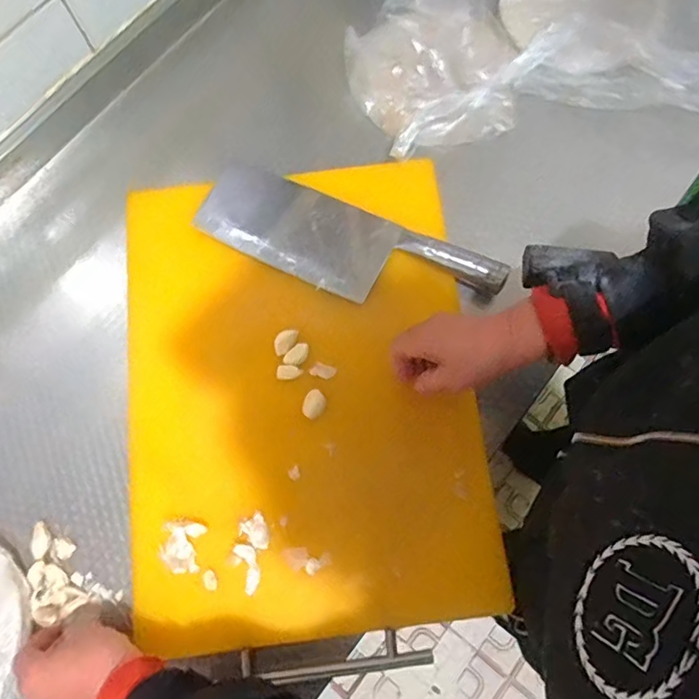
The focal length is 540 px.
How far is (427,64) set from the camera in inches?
22.28

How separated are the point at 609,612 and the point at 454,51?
573mm

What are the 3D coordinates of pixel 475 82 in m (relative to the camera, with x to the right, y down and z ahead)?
(0.134, -0.286, 0.577)

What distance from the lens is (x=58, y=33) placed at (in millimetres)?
557

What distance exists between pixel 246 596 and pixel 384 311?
293mm

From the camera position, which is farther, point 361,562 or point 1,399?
point 1,399

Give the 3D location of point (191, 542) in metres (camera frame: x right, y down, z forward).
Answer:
(-0.141, 0.172, 0.482)

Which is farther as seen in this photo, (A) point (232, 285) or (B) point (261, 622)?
(A) point (232, 285)

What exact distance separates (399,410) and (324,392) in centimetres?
7.4

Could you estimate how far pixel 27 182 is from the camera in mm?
594

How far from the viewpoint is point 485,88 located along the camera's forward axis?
584mm

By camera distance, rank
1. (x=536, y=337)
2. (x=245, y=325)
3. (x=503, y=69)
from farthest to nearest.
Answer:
(x=503, y=69) > (x=245, y=325) > (x=536, y=337)

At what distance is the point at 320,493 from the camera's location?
506 millimetres

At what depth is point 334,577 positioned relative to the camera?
0.485 m

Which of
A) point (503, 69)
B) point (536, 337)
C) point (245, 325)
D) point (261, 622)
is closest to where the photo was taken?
point (536, 337)

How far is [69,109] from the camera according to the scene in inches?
23.78

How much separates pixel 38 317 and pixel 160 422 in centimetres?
22.7

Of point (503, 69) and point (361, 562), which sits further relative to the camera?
point (503, 69)

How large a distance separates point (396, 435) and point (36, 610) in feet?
1.163

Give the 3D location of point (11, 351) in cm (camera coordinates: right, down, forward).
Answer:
(-37.5, 0.2, 60.0)

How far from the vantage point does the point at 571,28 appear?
23.68 inches

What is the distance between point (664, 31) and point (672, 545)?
24.63 inches

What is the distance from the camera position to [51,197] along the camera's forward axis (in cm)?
61.2
